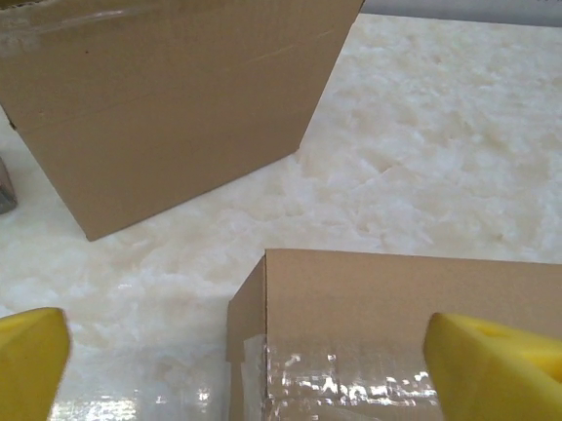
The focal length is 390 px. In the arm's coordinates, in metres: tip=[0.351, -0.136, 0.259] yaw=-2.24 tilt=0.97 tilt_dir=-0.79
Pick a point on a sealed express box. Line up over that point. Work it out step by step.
Sealed express box: pixel (406, 333)
Spot straight below the gripper: (190, 378)
Gap right in the picture ≈ 0.092 m
Gap up in the picture ≈ 0.013 m
Picture right, in the arm's axes = (cos(yaw), sin(yaw)) = (cos(-2.24), sin(-2.24)) = (-0.620, -0.784)
Picture up, in the arm's axes = (-sin(yaw), cos(yaw)) = (0.784, -0.620)
Move = gap right · picture right + gap up · picture up = 0.092 · (-0.620, -0.784) + 0.013 · (0.784, -0.620) = (-0.047, -0.080) m
Target = tip + move = (0.351, -0.136) + (-0.047, -0.080) = (0.304, -0.216) m
Distance to move = √((-0.047)² + (-0.080)²) = 0.093 m
Already lined up (within 0.02 m)? 0.093 ≥ 0.02, so no
